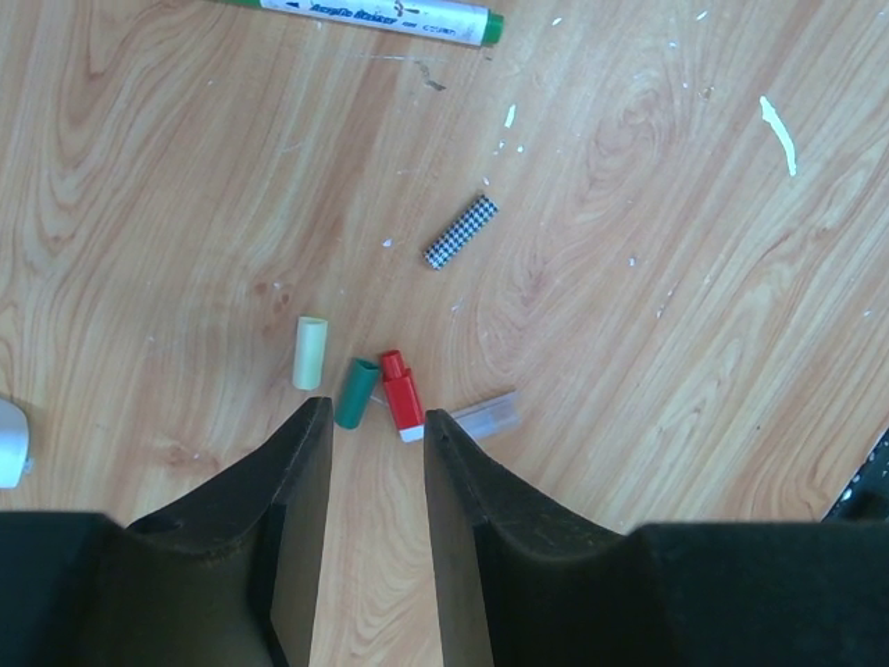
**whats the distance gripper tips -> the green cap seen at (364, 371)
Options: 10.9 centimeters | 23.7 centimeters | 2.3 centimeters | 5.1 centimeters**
10.9 centimeters

